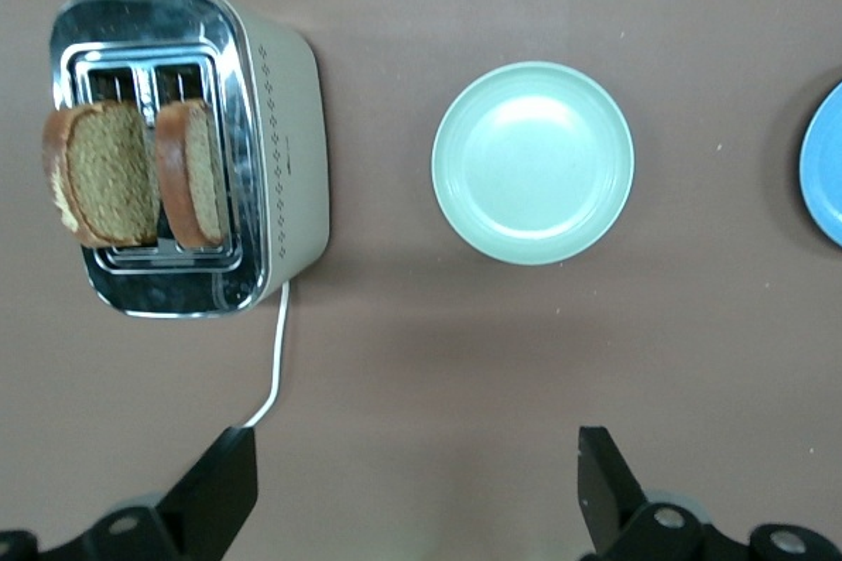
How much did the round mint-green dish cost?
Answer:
Can't tell from the photo
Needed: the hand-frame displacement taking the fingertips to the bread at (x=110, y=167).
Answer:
0.241 m to the left, 0.088 m up, 0.242 m forward.
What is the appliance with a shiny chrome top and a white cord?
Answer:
A toaster
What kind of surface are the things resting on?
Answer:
They are on a plain, smooth, brownish-grey surface with a few small specks on it.
